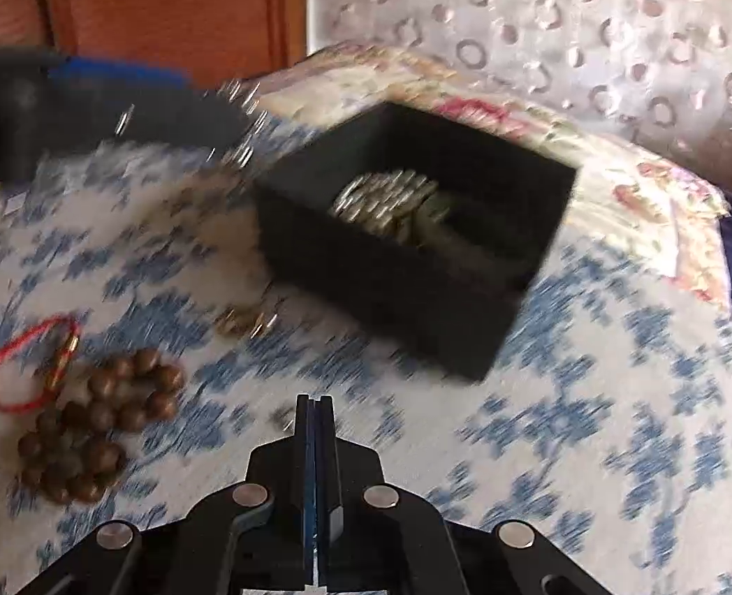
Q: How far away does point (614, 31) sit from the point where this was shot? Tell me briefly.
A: 1344mm from the camera.
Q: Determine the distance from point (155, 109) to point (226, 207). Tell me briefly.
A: roughly 167mm
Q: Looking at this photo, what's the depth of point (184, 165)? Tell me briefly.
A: Looks like 289mm.
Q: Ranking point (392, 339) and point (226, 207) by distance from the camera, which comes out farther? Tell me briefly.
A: Point (226, 207).
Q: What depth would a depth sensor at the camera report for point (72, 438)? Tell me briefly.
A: Close to 142mm.
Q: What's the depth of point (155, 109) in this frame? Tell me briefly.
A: It's 91mm away.
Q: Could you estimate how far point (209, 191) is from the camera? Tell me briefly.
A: I'd say 266mm.
